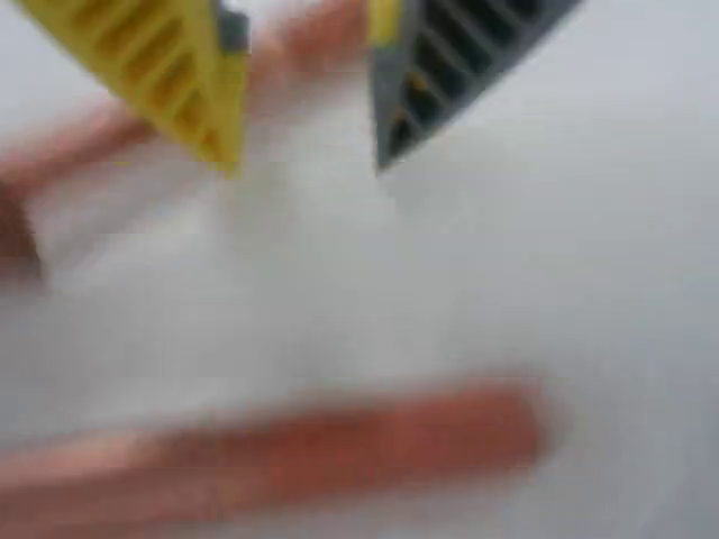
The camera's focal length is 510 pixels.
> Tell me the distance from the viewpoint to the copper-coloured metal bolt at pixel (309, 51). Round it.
around 0.11 metres
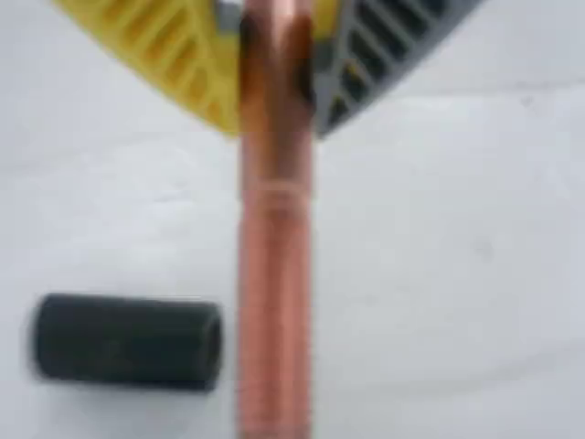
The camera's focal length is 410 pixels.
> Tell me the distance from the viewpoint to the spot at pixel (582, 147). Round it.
around 0.18 metres
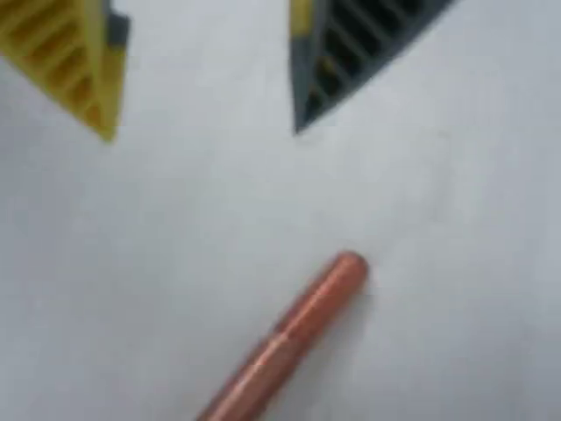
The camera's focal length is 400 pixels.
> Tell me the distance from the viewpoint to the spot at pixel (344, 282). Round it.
around 0.20 metres
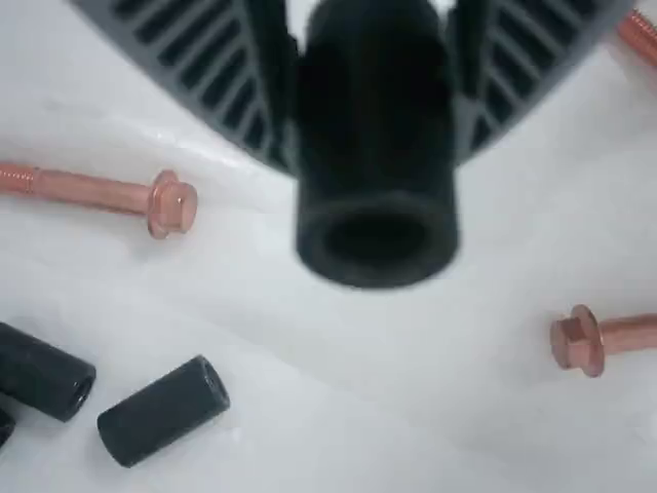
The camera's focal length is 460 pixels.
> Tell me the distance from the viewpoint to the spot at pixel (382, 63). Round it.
around 0.09 metres
